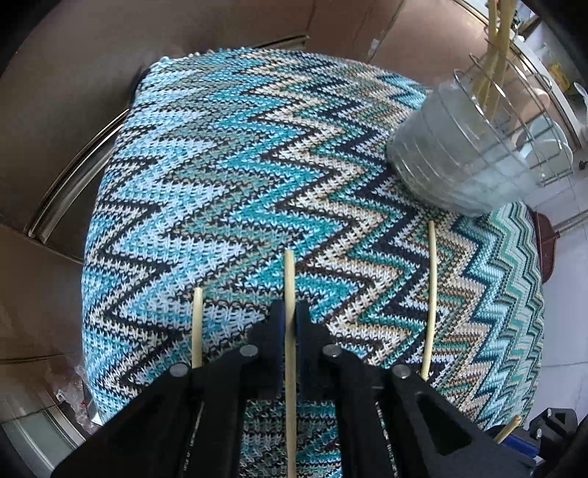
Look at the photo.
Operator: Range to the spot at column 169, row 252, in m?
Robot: The spot at column 169, row 252 sits about 0.116 m away.
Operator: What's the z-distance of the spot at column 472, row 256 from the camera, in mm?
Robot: The depth is 161 mm.
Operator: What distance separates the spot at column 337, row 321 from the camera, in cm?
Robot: That's 12.4 cm.
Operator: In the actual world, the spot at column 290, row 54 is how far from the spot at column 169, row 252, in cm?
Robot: About 24.1 cm apart.
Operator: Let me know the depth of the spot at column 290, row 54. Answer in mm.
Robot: 185 mm, roughly.
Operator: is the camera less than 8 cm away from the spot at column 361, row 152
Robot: No.
